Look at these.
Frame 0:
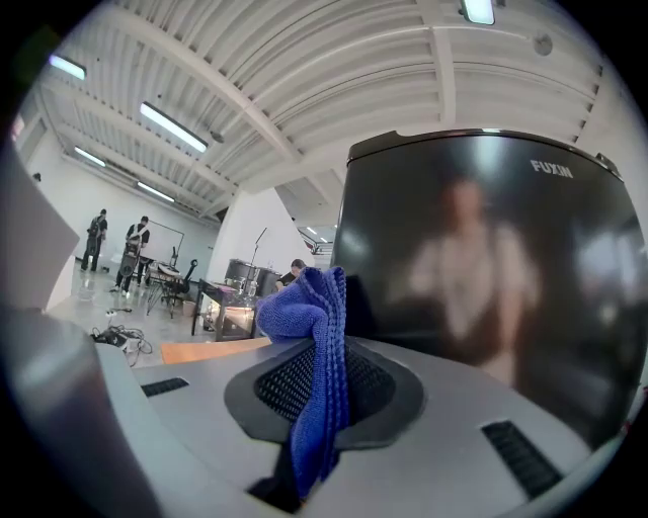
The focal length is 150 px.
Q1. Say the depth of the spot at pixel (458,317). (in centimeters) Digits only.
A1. 7.1

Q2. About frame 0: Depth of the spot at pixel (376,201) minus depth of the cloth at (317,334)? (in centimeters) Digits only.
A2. 2.9

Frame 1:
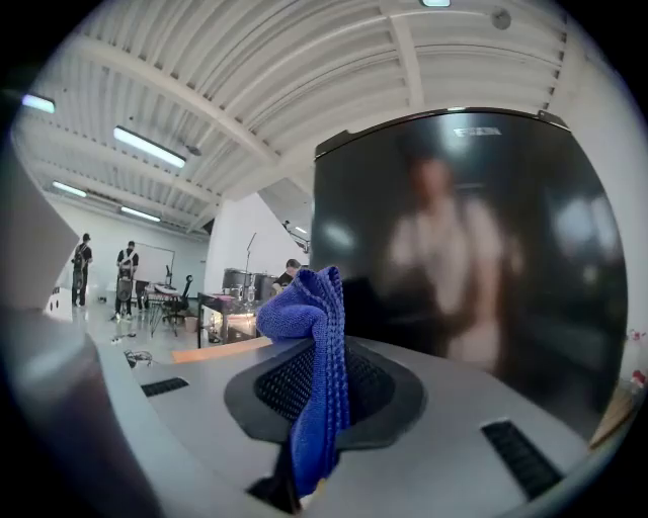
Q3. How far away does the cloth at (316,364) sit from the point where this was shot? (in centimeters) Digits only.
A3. 8.6

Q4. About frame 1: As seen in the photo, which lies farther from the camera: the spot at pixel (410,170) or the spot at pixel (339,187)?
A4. spot at pixel (339,187)

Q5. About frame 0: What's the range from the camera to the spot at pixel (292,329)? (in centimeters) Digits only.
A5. 9.6

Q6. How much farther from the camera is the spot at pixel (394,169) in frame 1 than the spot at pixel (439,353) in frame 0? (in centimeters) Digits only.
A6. 5.9

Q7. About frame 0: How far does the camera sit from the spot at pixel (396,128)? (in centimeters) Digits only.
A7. 132.7

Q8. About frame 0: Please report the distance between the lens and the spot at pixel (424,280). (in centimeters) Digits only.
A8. 8.8

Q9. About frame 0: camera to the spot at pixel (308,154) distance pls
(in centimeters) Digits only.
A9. 190.9

